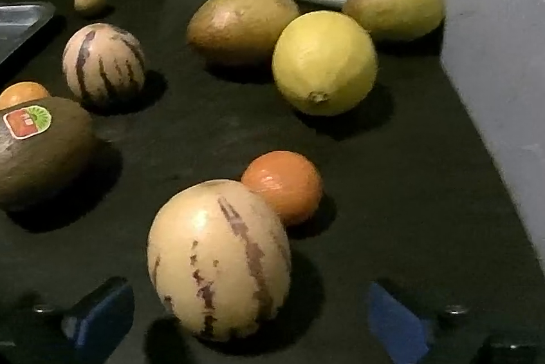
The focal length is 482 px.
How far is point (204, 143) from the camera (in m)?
0.252
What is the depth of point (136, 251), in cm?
20.1
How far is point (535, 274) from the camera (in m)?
0.182
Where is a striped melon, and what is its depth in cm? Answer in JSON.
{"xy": [219, 267], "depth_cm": 14.1}
